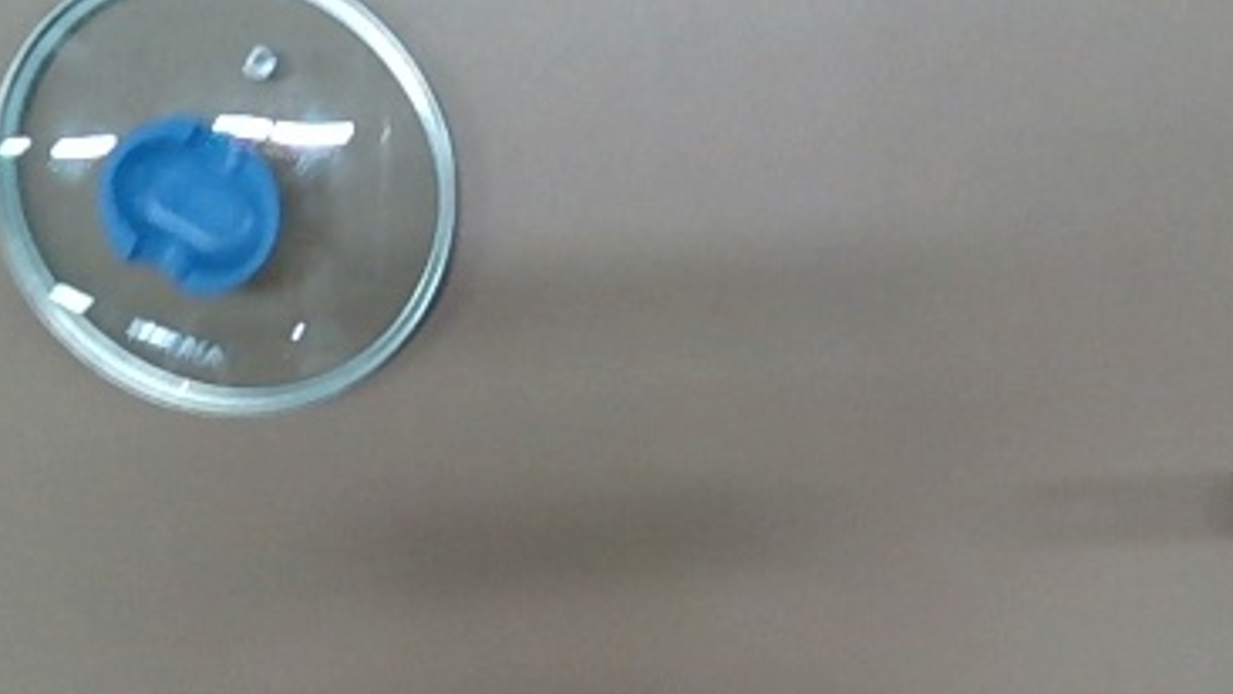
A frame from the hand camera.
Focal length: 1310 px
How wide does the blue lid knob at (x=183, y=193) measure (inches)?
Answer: That'd be about 2.5 in.
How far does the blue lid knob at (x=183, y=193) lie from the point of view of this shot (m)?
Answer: It's about 0.459 m away.
